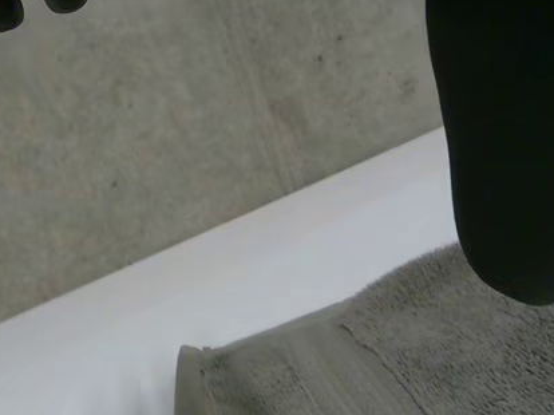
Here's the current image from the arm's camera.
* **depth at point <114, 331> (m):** 0.457
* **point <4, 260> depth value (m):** 0.588
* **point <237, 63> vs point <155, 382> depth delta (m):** 0.298
